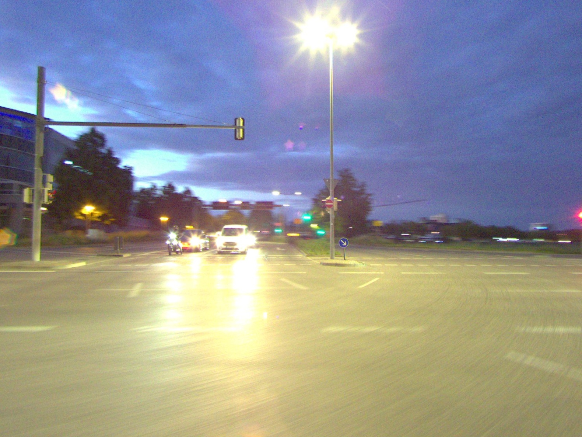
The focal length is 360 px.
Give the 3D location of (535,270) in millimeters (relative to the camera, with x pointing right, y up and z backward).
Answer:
(8985, -1849, -13406)

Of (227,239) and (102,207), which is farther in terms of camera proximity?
(102,207)

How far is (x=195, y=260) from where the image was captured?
17.3 meters

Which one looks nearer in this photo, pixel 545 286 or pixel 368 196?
pixel 545 286

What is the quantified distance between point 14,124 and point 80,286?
4698 cm

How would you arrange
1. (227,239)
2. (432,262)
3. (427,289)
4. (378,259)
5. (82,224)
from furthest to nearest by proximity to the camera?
(82,224), (227,239), (378,259), (432,262), (427,289)

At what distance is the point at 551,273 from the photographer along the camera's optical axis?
498 inches

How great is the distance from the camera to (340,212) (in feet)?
183

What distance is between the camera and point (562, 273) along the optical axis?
12746 millimetres

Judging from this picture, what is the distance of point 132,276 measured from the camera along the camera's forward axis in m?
11.5

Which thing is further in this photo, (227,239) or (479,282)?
(227,239)

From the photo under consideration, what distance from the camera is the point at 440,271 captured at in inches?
519

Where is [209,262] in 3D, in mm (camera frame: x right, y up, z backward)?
(-3617, -1898, -16153)

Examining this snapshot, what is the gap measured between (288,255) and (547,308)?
1488 centimetres

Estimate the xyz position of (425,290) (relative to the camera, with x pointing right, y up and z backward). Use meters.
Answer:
(3.40, -1.74, -9.20)

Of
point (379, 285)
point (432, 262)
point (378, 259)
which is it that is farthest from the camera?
point (378, 259)

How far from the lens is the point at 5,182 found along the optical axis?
37.3 metres

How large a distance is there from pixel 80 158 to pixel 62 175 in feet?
8.73

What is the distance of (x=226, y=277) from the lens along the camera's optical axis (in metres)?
11.4

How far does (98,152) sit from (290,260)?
3353 centimetres

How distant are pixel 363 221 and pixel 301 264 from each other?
182 feet

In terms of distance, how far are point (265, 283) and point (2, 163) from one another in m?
48.4

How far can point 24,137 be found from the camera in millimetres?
45689
